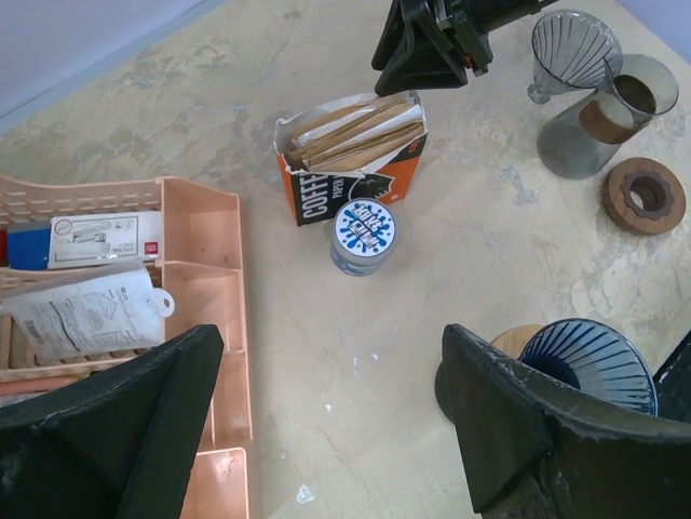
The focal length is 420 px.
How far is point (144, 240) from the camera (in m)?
0.419
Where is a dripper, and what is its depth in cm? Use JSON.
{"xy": [599, 362], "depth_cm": 29.5}
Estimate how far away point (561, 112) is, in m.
0.507
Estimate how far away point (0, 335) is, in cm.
41.7
